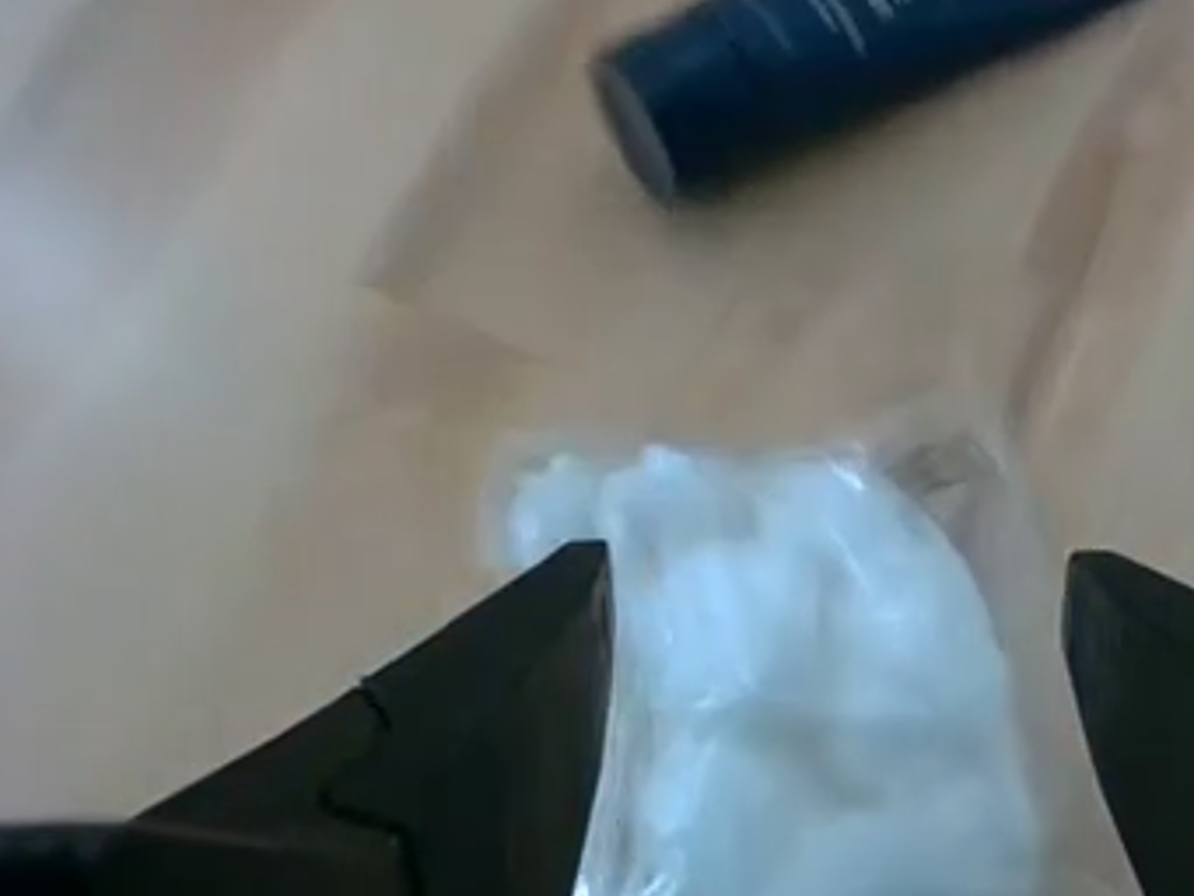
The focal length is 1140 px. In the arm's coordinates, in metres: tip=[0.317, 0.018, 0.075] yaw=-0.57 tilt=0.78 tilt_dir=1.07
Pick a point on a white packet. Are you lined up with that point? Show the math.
White packet: at (782, 677)
Going straight down, the gripper lands at: (842, 695)
Gap right in the picture ≈ -0.009 m
Gap up in the picture ≈ 0.003 m
Picture right, in the arm's axes = (cos(yaw), sin(yaw)) = (cos(-0.57), sin(-0.57)) = (0.842, -0.540)
Picture up, in the arm's axes = (-sin(yaw), cos(yaw)) = (0.540, 0.842)
Move = gap right · picture right + gap up · picture up = -0.009 · (0.842, -0.540) + 0.003 · (0.540, 0.842) = (-0.006, 0.007) m
Target = tip + move = (0.317, 0.018) + (-0.006, 0.007) = (0.311, 0.025) m
Distance to move = √((-0.006)² + 0.007²) = 0.009 m
Lined up (within 0.02 m)? 0.009 < 0.02, so yes
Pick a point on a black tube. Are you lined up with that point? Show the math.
Black tube: at (877, 5)
Going straight down, the gripper lands at: (842, 695)
Gap right in the picture ≈ 0.010 m
Gap up in the picture ≈ 0.111 m
Picture right, in the arm's axes = (cos(yaw), sin(yaw)) = (cos(-0.57), sin(-0.57)) = (0.842, -0.540)
Picture up, in the arm's axes = (-sin(yaw), cos(yaw)) = (0.540, 0.842)
Move = gap right · picture right + gap up · picture up = 0.010 · (0.842, -0.540) + 0.111 · (0.540, 0.842) = (0.068, 0.088) m
Target = tip + move = (0.317, 0.018) + (0.068, 0.088) = (0.385, 0.106) m
Distance to move = √(0.068² + 0.088²) = 0.111 m
Lined up (within 0.02 m)? 0.111 ≥ 0.02, so no
